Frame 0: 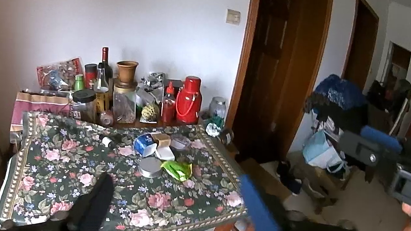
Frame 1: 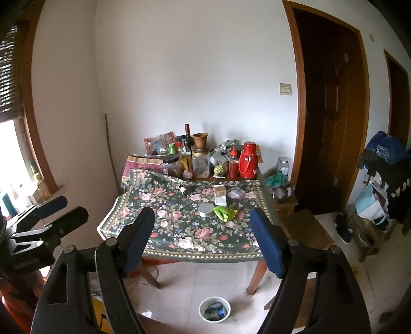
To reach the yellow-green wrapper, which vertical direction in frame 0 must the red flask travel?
down

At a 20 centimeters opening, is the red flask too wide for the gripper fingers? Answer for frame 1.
nope

